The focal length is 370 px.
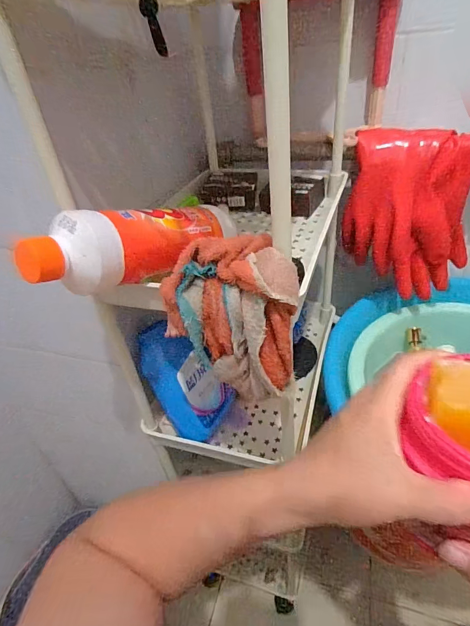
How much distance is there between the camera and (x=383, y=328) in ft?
2.034

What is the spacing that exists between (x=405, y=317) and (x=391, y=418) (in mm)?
458

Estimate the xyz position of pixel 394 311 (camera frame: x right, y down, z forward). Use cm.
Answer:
(27.8, -0.2, 63.9)

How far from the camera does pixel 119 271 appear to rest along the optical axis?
0.274m

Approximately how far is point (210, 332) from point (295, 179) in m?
0.305

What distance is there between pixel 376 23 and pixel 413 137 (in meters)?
0.148

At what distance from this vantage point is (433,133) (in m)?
0.483

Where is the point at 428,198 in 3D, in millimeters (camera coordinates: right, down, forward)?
(266, -157, 505)

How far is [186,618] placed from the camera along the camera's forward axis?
0.719 m

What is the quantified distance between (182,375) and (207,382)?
0.040 meters

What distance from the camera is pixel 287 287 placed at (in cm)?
24.7

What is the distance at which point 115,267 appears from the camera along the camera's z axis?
0.270 meters

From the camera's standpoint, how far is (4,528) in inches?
14.45

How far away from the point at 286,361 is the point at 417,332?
0.443 m

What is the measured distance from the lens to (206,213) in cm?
36.4

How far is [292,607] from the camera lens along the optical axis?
2.364 feet

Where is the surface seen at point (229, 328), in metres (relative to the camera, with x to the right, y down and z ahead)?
(-0.004, 0.012, 0.274)

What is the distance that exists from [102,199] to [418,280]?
1.562 feet

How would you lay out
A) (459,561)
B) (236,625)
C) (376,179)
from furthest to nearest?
(236,625), (376,179), (459,561)

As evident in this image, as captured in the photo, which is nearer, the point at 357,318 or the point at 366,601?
the point at 357,318

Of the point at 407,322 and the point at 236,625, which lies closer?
the point at 407,322

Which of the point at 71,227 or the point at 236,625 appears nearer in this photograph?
the point at 71,227

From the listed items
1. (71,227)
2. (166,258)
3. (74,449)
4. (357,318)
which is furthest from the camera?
(357,318)
